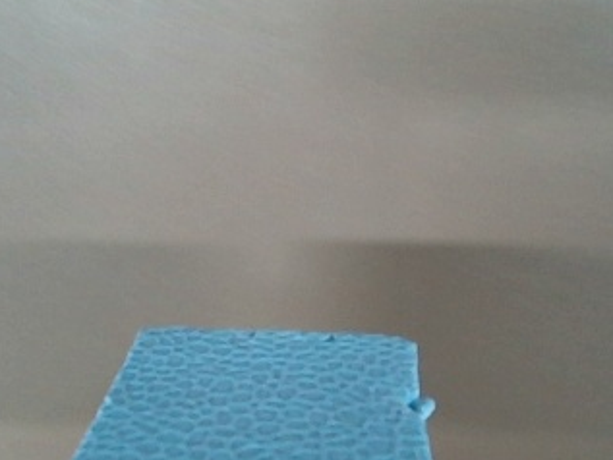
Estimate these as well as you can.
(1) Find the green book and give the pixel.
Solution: I can't spot any green book.
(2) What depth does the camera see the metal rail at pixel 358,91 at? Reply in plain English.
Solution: I can't tell, because I don't see any metal rail.
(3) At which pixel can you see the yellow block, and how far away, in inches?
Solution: No yellow block in view, so I can't say.
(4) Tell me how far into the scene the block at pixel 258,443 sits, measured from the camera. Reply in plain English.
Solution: That's 4.7 inches.
